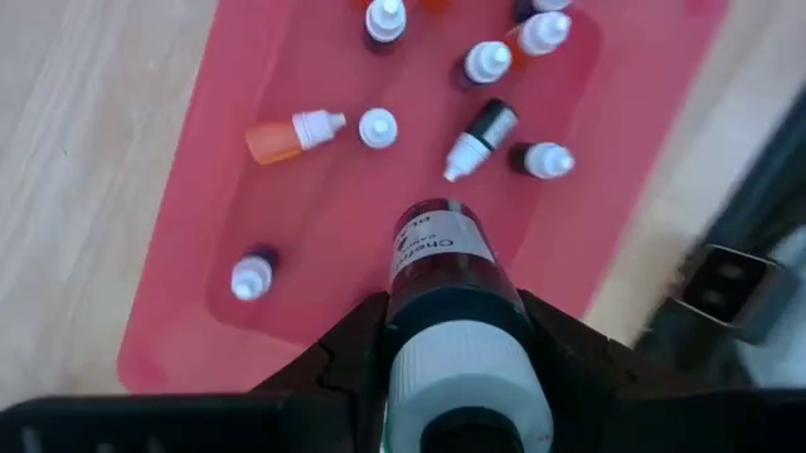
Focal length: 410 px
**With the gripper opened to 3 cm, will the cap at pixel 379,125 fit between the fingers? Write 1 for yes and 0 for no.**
1

